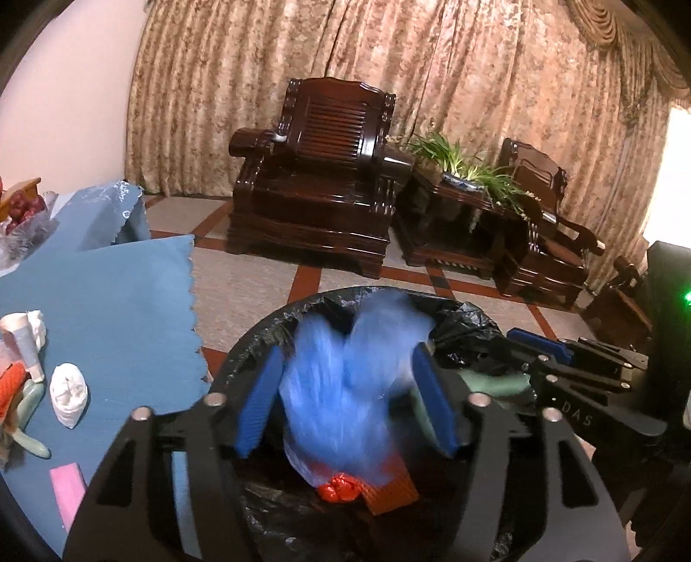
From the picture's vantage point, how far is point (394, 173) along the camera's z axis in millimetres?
1061

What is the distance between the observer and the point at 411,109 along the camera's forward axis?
1.506 m

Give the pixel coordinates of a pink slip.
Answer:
(67, 484)

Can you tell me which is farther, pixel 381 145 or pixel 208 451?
pixel 381 145

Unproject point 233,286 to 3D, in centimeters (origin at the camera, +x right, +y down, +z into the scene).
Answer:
(-49.7, 1.3, 108.8)

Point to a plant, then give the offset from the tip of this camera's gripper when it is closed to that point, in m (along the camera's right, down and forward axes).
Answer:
[467,164], offset (0.715, -0.746, 1.237)

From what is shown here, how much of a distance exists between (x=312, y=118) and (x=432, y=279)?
4.099 feet

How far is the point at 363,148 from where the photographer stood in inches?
60.20

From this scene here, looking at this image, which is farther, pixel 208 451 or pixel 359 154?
pixel 359 154

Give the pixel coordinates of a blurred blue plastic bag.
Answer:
(350, 381)

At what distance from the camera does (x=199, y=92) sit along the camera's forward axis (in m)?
1.405

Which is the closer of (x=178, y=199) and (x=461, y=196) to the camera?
(x=461, y=196)

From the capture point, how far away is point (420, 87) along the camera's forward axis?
55.68 inches

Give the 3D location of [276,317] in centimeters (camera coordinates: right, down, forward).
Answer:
(-7.6, 3.6, 27.5)

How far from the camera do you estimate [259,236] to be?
1.225m

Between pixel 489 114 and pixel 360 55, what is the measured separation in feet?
3.349

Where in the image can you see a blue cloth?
(108, 303)

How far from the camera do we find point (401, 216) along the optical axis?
5.758 ft

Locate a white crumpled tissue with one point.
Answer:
[68, 396]

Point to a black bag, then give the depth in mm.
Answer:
[471,320], 303 mm

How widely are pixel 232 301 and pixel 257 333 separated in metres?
0.852

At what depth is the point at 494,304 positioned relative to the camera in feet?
4.504

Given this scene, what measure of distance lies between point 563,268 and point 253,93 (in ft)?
8.190
